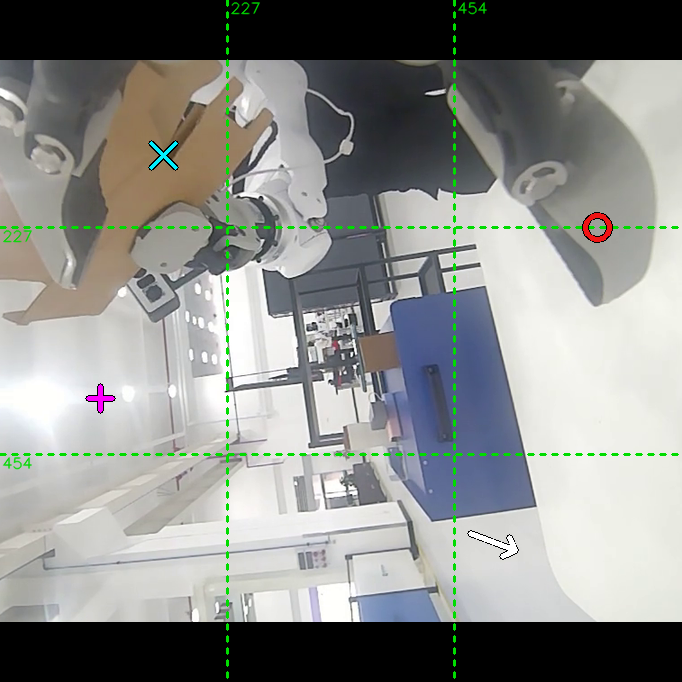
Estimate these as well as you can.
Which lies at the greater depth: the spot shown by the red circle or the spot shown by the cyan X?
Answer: The more distant is the spot shown by the cyan X.
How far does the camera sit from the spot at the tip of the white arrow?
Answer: 2.909 meters.
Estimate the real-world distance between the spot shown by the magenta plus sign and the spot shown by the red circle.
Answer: Estimated: 7.734 meters.
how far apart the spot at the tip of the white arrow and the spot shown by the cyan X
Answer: Best guess: 3.261 meters.
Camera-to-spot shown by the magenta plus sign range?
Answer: It's about 6.672 meters away.
